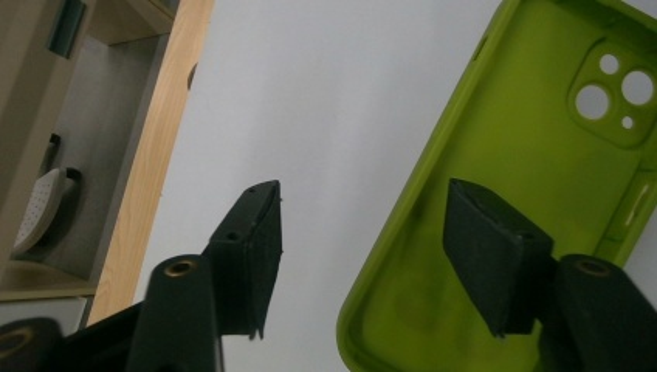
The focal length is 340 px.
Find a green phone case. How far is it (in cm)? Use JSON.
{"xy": [561, 155], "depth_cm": 12.1}
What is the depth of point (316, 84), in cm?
29.0
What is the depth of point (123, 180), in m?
1.417
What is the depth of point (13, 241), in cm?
107.3
